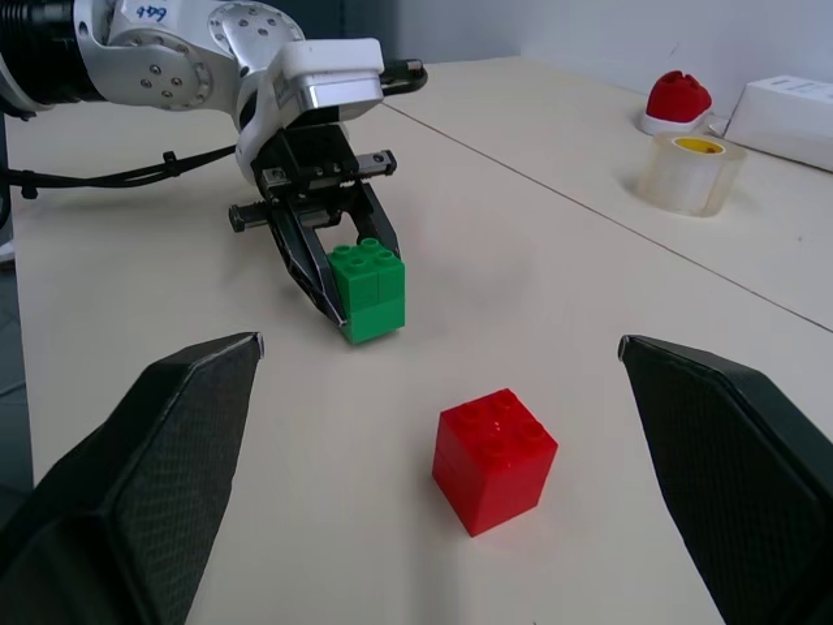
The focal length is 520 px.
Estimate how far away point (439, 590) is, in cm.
17.1
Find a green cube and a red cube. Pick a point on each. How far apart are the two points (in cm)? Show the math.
Green cube: pixel (368, 291), depth ≈ 25.0 cm
Red cube: pixel (493, 458), depth ≈ 16.8 cm
Difference in the image plane ≈ 7.5 cm
Depth difference = 25.0 - 16.8 = 8.2 cm
Straight-line distance = sqrt(difference in the image plane^2 + depth difference^2) = sqrt(7.5^2 + 8.2^2) = 11.1 cm
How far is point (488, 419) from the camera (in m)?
0.182
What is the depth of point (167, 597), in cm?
6.2
